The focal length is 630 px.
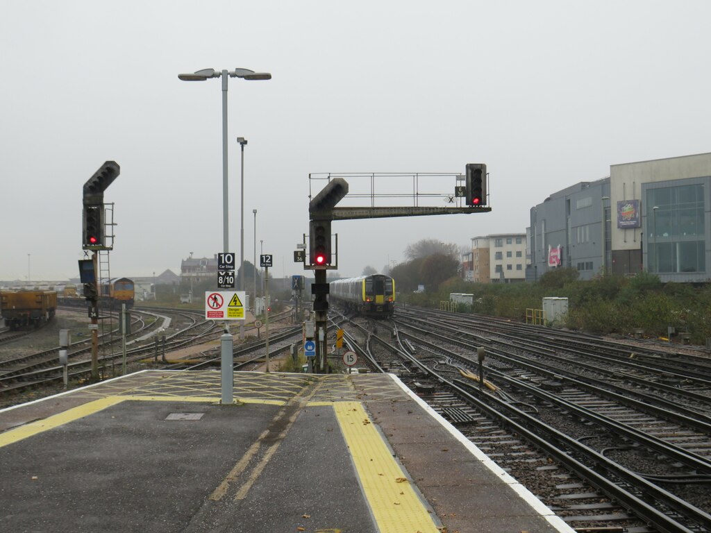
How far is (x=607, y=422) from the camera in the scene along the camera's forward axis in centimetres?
1018

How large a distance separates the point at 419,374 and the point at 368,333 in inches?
562

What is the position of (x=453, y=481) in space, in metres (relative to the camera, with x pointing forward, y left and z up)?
(6.38, -0.99, -2.16)

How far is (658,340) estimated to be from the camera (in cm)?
2705

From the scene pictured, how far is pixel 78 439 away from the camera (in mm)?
8047

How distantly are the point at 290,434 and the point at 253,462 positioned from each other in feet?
4.99

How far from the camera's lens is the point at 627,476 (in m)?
7.36

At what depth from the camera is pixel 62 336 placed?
14.2m

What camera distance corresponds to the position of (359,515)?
5.43 meters

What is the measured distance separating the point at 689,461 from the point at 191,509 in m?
6.13

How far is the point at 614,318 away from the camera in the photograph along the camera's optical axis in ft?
102

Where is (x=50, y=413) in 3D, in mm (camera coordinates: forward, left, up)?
(9711, 4670, -2258)

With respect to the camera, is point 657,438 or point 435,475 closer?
point 435,475

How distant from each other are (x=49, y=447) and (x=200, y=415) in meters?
2.54

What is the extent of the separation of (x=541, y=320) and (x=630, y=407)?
28.9 meters

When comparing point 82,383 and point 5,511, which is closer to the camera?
point 5,511

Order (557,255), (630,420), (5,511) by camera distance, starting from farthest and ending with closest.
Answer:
(557,255) → (630,420) → (5,511)

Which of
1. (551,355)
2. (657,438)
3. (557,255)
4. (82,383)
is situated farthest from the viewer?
(557,255)

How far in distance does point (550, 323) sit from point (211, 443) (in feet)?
106

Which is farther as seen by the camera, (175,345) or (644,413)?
(175,345)

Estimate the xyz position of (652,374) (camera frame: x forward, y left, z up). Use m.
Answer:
(16.52, -7.72, -2.81)

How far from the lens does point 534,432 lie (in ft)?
33.3

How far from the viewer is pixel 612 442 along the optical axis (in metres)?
9.49
